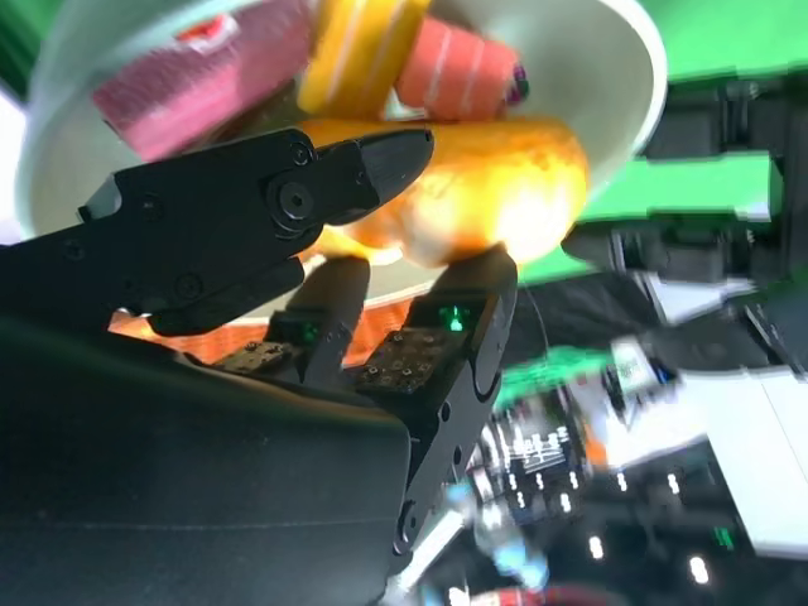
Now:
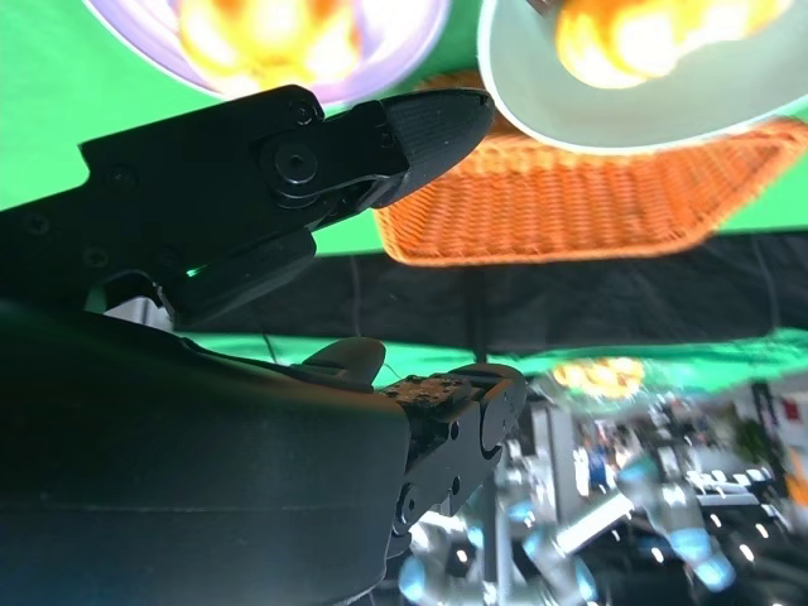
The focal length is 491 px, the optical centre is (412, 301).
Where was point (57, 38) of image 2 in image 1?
out of view
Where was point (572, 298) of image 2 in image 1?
hidden
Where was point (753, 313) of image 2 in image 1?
[528, 338]
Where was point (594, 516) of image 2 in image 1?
[431, 538]
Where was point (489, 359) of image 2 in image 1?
hidden
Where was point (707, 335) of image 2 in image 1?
hidden
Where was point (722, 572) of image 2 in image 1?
[541, 568]
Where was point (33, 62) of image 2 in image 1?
out of view
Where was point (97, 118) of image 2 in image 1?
out of view
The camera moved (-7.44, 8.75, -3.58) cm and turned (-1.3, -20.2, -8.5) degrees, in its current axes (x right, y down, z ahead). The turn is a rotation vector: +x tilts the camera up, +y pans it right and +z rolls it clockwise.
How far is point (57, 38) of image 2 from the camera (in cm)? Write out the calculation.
Same point in image 1: out of view, so can't triangulate
Depth ≈ 30.0 cm
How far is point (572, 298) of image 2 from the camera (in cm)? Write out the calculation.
Same point in image 1: hidden, so can't triangulate
Depth ≈ 93.3 cm
